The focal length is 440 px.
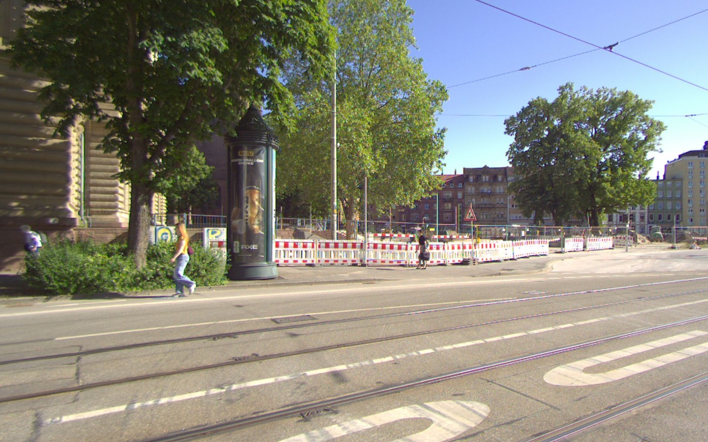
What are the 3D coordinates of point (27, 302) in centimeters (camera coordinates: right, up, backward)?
(-685, -166, -956)

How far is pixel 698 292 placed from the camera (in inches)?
385

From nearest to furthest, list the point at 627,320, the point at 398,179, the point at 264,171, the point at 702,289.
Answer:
the point at 627,320 < the point at 702,289 < the point at 264,171 < the point at 398,179

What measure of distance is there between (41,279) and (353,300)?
23.6 feet

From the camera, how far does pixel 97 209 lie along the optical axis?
24.3 m

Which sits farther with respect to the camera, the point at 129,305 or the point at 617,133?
the point at 617,133

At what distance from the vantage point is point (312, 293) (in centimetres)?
1034

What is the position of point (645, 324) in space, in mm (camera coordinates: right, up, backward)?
(4665, -1595, -6697)

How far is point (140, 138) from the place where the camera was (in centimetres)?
1203

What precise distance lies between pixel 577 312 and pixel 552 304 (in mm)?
936

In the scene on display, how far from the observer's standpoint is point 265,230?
13.6 meters

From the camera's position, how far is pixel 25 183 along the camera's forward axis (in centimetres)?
1523

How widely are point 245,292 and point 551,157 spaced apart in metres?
51.5

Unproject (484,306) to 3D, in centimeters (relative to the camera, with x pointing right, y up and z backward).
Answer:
(250, -156, -815)

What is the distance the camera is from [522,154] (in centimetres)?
6061

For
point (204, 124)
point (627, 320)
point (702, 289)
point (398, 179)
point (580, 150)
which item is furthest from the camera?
point (580, 150)

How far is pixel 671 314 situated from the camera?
7380mm

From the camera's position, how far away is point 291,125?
47.0ft

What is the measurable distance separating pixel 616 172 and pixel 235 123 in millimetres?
55841

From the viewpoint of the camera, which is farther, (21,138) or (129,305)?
(21,138)

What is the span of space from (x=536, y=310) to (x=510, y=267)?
8951 mm

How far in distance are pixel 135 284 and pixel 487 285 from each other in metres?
8.96
